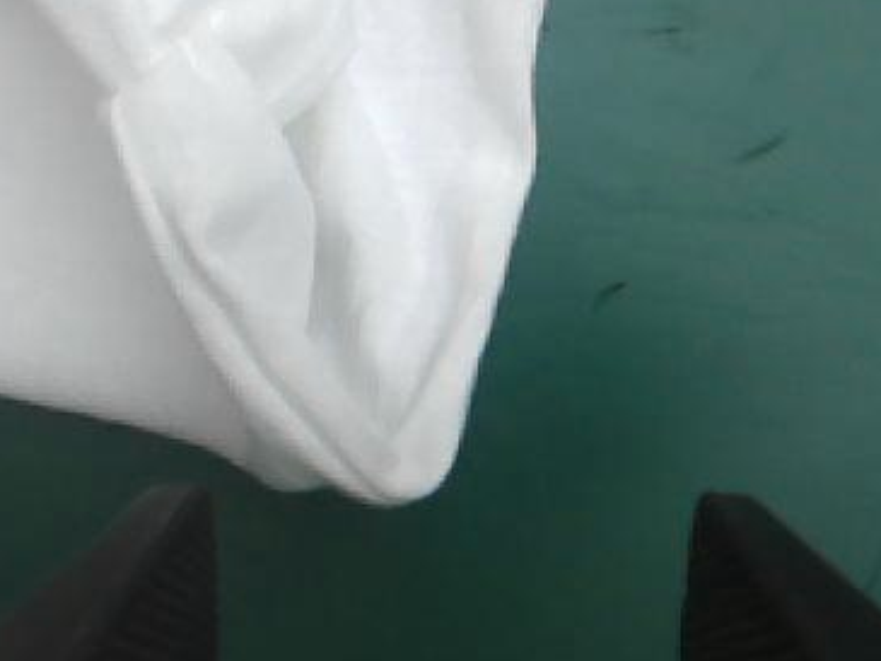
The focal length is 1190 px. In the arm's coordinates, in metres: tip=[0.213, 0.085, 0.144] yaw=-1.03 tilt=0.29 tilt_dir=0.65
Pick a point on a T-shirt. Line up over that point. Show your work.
T-shirt: at (380, 449)
Spot straight below the gripper: (457, 459)
Error right in the image ≈ -0.011 m
Error up in the image ≈ 0.003 m
Image right, in the arm's axes = (cos(yaw), sin(yaw)) = (cos(-1.03), sin(-1.03)) = (0.515, -0.857)
Image up, in the arm's axes = (-sin(yaw), cos(yaw)) = (0.857, 0.515)
Move = error right × image right + error up × image up = -0.011 × (0.515, -0.857) + 0.003 × (0.857, 0.515) = (-0.003, 0.011) m
Target = tip + move = (0.213, 0.085) + (-0.003, 0.011) = (0.210, 0.096) m
Distance to move = √((-0.003)² + 0.011²) = 0.011 m
Lined up to begin with (within 0.02 m)? 0.011 < 0.02, so yes
